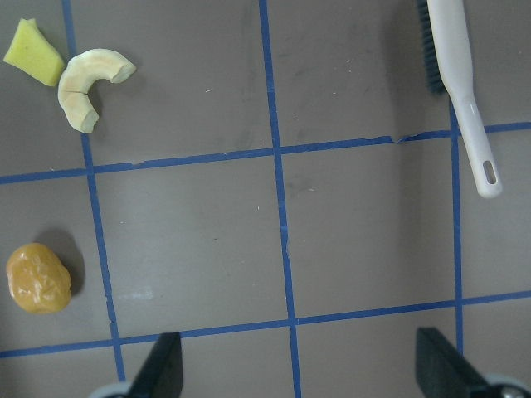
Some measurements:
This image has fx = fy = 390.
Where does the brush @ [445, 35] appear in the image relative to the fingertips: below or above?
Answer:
The brush @ [445, 35] appears above the fingertips in the image.
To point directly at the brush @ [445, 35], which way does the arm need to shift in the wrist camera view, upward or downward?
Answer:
Up, in the camera frame.
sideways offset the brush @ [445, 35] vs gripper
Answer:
19.0 cm right, more or less.
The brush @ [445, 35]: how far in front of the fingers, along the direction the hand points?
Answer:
I'd say 30.7 cm.
